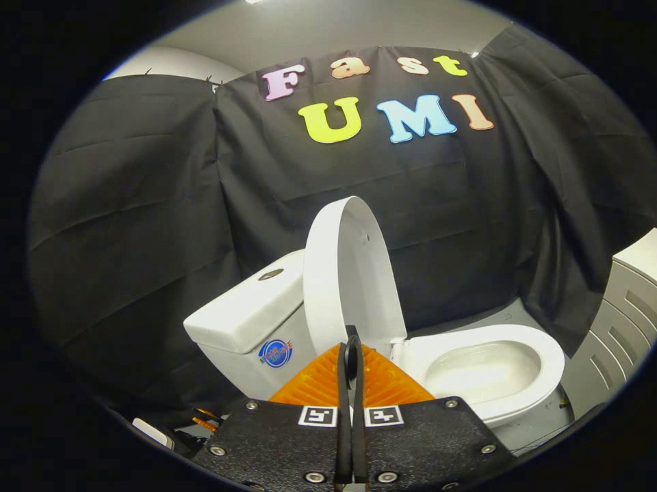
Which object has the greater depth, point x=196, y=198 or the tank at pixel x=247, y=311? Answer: point x=196, y=198
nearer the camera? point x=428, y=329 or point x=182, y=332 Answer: point x=182, y=332
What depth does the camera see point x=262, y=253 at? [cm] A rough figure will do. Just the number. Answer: 105
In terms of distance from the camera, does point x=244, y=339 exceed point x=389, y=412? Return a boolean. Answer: true
